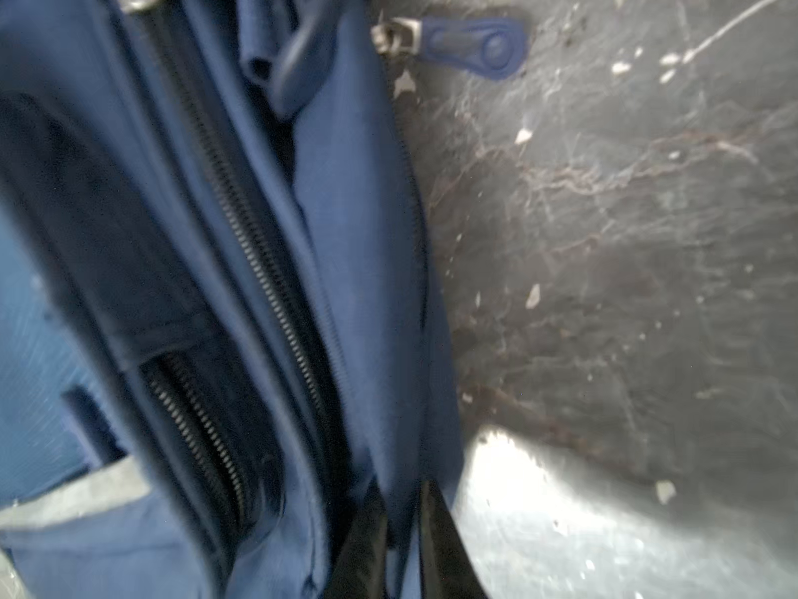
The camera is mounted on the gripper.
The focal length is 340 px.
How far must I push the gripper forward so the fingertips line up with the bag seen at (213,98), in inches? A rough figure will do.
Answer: Estimated 1 inch.
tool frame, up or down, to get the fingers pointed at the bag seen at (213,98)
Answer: It's up in the gripper's frame.
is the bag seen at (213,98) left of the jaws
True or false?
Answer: true
